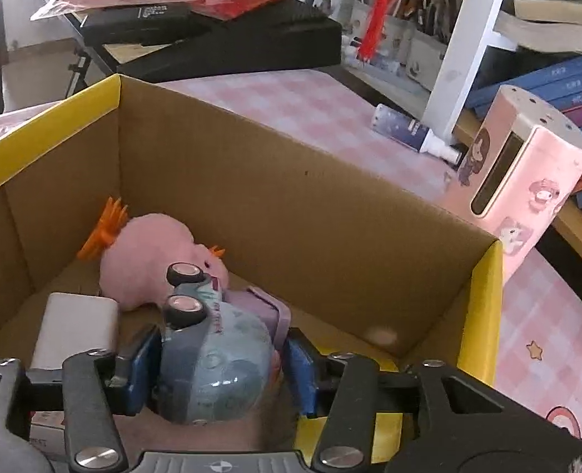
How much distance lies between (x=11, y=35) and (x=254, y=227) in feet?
8.21

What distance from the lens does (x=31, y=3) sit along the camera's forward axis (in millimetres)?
1742

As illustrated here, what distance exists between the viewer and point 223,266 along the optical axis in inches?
9.27

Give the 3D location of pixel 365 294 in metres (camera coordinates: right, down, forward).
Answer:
(0.043, 0.033, 0.232)

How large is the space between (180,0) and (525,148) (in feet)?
1.83

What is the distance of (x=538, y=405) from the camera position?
26.3 centimetres

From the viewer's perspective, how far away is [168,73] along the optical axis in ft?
1.57

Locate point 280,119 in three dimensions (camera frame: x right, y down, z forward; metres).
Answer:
(-0.009, -0.130, 0.451)

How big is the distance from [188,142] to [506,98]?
0.664ft

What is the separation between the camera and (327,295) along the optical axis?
242 mm

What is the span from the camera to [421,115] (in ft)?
1.86

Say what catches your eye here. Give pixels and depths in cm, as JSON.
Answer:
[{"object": "pink cylinder container", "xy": [518, 179], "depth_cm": 23.1}, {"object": "small bottle", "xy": [414, 134], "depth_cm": 46.1}, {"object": "black keyboard", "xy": [210, 30], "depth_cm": 52.1}, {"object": "blue-grey toy truck", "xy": [215, 353], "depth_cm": 11.0}, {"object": "white power bank", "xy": [75, 329], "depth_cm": 19.3}, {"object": "yellow cardboard box", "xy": [474, 312], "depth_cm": 17.1}]

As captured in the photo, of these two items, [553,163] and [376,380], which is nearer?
[376,380]

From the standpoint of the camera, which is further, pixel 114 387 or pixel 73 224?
pixel 73 224

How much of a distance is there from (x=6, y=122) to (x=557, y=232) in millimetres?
619

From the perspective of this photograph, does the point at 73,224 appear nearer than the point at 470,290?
No

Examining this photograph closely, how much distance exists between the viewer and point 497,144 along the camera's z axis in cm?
23.7

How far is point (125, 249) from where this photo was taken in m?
0.22
